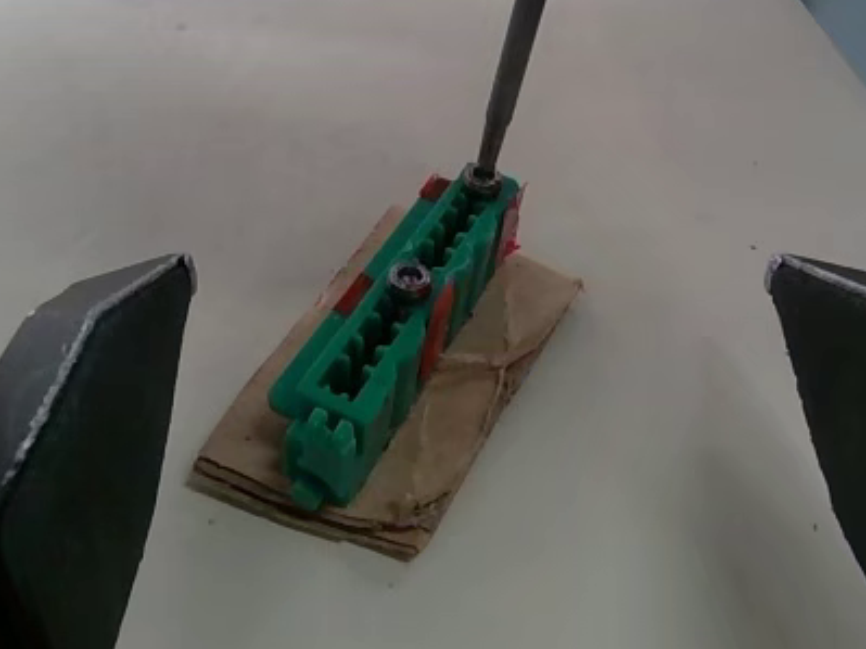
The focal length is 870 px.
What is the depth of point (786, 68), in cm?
16.4
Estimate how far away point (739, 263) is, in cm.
12.3
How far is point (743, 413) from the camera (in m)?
0.10
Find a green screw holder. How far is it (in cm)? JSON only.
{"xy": [346, 393], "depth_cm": 9.1}
